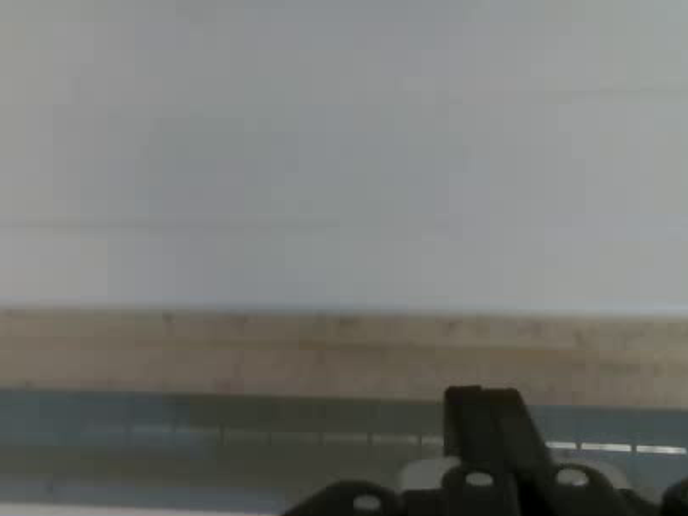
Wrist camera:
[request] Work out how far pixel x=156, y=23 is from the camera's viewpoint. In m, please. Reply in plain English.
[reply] Measured from the camera, pixel x=156, y=23 is 0.262 metres away.
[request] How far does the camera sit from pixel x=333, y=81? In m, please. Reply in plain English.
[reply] From the viewpoint of this photo, pixel x=333, y=81 is 0.249 metres away.
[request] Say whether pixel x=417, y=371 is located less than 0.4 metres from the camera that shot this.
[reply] Yep
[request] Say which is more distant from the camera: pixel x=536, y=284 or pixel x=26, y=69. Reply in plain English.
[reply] Seen from the camera, of pixel x=536, y=284 and pixel x=26, y=69 the further one is pixel x=26, y=69.
